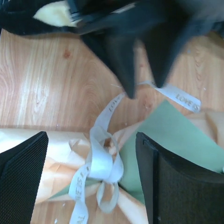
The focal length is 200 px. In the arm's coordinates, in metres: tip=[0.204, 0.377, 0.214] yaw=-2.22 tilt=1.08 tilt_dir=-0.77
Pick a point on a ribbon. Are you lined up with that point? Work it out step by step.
Ribbon: at (101, 164)
Where the gripper would land if lowered straight down: (72, 143)
Error right in the image ≈ 0.029 m
Error up in the image ≈ -0.025 m
Image right, in the arm's axes = (cos(yaw), sin(yaw)) = (cos(-2.22), sin(-2.22)) = (-0.605, -0.797)
Image up, in the arm's axes = (-sin(yaw), cos(yaw)) = (0.797, -0.605)
Move = error right × image right + error up × image up = 0.029 × (-0.605, -0.797) + (-0.025) × (0.797, -0.605) = (-0.037, -0.008) m
Goal = tip + move = (0.204, 0.377) + (-0.037, -0.008) = (0.167, 0.369) m
Distance to move = √((-0.037)² + (-0.008)²) = 0.038 m
Lined up (within 0.02 m)? 0.038 ≥ 0.02, so no
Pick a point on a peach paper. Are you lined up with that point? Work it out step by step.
Peach paper: at (10, 139)
Where the gripper would land if lowered straight down: (72, 143)
Error right in the image ≈ -0.084 m
Error up in the image ≈ 0.004 m
Image right, in the arm's axes = (cos(yaw), sin(yaw)) = (cos(-2.22), sin(-2.22)) = (-0.605, -0.797)
Image up, in the arm's axes = (-sin(yaw), cos(yaw)) = (0.797, -0.605)
Move = error right × image right + error up × image up = -0.084 × (-0.605, -0.797) + 0.004 × (0.797, -0.605) = (0.054, 0.065) m
Goal = tip + move = (0.204, 0.377) + (0.054, 0.065) = (0.258, 0.442) m
Distance to move = √(0.054² + 0.065²) = 0.085 m
Lined up (within 0.02 m)? 0.085 ≥ 0.02, so no
